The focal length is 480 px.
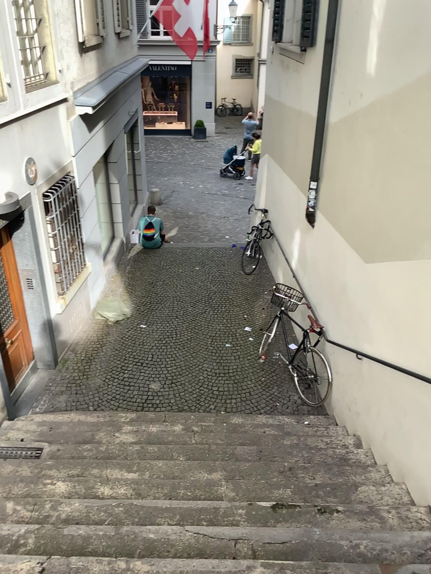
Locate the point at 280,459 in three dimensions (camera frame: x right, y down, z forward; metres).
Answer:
(0.54, 1.48, 3.93)

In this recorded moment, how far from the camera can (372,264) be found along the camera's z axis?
13.8 feet

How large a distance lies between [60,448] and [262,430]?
1.85m

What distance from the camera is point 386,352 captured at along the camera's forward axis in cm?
399

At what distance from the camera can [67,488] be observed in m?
3.29

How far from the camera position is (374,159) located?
404cm

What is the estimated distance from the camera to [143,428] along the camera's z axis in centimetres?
457

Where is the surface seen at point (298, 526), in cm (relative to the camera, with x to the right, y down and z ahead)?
(50, 147, 284)

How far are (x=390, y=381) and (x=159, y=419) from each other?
2.29 meters

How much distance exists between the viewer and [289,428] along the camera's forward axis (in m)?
4.67

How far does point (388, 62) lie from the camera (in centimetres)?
372

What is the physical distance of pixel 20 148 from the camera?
4.69 metres

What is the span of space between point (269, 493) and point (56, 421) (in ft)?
7.78

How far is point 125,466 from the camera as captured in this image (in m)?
3.70

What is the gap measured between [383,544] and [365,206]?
2.70 meters

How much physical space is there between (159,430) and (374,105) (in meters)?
3.48

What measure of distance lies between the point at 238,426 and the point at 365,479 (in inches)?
57.5

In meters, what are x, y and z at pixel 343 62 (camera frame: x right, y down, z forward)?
(1.25, -2.12, 4.64)
